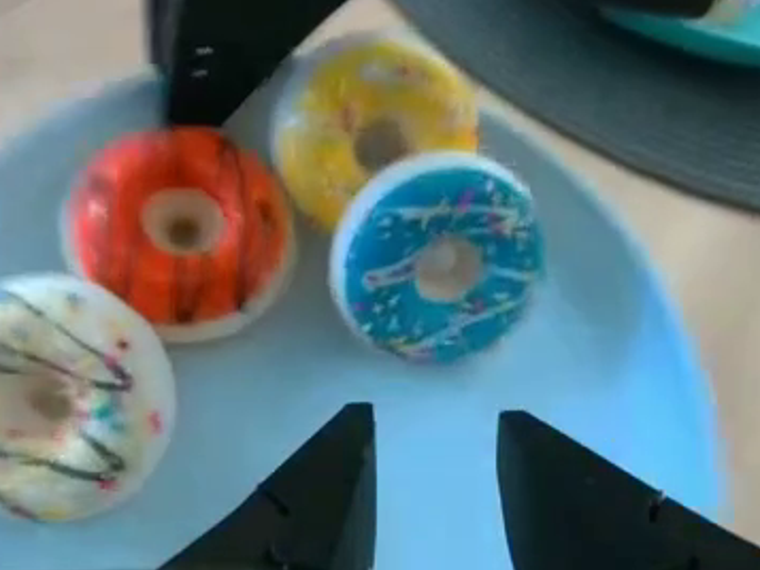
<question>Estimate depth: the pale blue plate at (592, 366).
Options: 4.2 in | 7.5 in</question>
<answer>7.5 in</answer>
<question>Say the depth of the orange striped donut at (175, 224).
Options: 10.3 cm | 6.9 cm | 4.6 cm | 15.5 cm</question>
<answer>15.5 cm</answer>
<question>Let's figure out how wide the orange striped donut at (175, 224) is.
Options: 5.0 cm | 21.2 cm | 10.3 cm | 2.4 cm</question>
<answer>5.0 cm</answer>
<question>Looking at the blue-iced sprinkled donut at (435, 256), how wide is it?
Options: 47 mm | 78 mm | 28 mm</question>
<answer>47 mm</answer>
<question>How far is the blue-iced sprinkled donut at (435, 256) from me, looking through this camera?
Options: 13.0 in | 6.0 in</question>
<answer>6.0 in</answer>
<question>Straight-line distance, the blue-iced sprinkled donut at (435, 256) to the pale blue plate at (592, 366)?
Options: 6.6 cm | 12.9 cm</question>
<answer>6.6 cm</answer>
